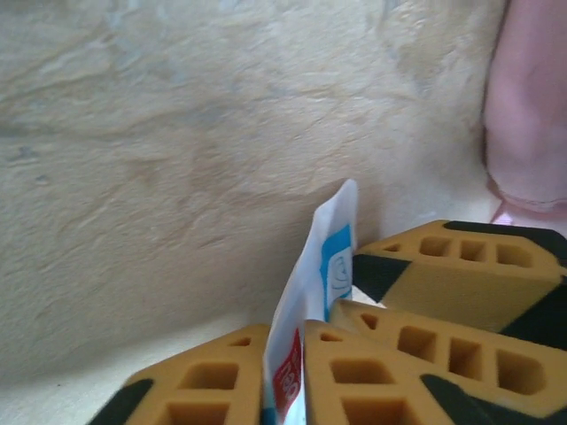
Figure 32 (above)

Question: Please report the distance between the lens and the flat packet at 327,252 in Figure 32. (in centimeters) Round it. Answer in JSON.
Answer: {"result_cm": 11}

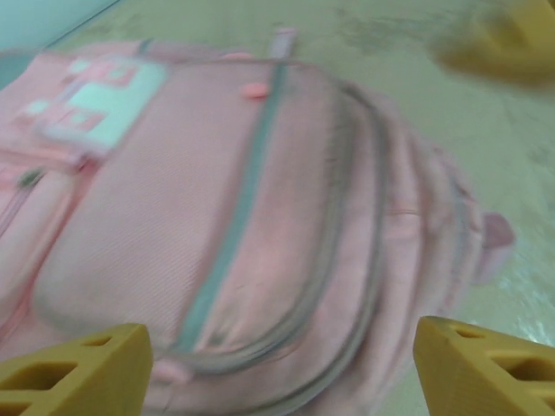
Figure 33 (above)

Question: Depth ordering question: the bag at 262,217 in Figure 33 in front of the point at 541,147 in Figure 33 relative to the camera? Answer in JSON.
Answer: {"result": true}

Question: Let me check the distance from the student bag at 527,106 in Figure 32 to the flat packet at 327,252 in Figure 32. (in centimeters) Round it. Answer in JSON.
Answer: {"result_cm": 10}

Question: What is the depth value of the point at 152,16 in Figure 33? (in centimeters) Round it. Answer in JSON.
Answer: {"result_cm": 50}

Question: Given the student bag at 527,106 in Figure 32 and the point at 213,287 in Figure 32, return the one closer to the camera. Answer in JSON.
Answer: {"result": "point at 213,287 in Figure 32"}

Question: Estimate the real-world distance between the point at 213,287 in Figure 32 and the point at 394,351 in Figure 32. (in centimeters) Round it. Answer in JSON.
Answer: {"result_cm": 5}

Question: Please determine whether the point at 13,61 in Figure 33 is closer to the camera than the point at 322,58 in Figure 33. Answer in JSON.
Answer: {"result": true}

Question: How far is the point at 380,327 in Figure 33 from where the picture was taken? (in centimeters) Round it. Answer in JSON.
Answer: {"result_cm": 18}

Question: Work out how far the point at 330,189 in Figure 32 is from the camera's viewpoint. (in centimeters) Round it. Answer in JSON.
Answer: {"result_cm": 11}

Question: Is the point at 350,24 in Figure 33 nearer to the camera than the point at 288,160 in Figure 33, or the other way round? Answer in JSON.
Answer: {"result": "point at 288,160 in Figure 33"}

